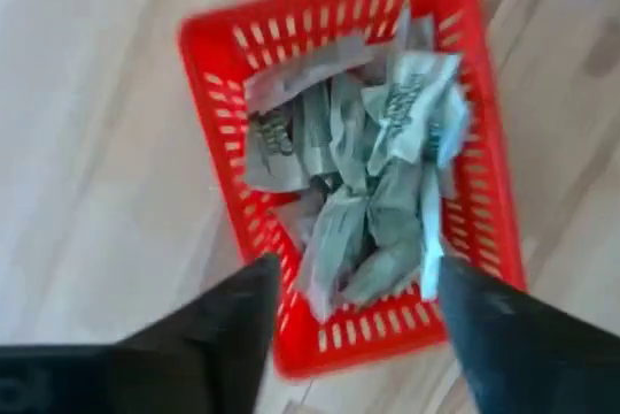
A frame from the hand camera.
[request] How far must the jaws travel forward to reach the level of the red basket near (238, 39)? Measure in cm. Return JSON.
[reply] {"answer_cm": 6.4}
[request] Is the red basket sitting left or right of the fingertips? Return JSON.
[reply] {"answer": "left"}
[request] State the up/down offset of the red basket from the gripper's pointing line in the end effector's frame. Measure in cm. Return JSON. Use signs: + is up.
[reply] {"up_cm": 6.9}
